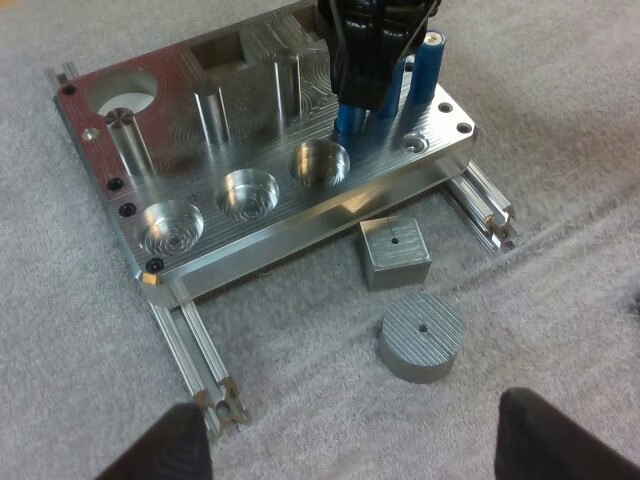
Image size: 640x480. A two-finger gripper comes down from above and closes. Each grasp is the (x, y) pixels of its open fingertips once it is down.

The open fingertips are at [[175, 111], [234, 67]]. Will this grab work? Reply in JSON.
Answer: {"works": false, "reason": "misses"}

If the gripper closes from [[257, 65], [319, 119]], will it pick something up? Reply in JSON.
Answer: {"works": true}

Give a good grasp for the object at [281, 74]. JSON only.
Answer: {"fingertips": [[257, 94], [316, 91]]}

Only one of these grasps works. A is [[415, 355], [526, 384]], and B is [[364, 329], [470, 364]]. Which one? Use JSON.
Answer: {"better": "B", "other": "finger_hits_object"}

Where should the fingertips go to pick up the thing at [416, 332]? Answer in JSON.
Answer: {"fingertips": [[365, 323], [472, 361]]}

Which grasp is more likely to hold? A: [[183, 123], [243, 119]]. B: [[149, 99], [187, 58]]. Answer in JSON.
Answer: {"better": "A", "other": "misses"}

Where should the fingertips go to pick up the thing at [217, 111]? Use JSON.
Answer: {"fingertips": [[183, 127], [242, 117]]}

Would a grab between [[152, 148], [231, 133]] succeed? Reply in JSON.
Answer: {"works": false, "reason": "finger_hits_object"}

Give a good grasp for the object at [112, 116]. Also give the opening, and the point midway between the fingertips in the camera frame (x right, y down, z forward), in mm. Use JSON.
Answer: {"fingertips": [[102, 161], [163, 142]], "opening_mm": 39, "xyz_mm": [-124, -61, 380]}

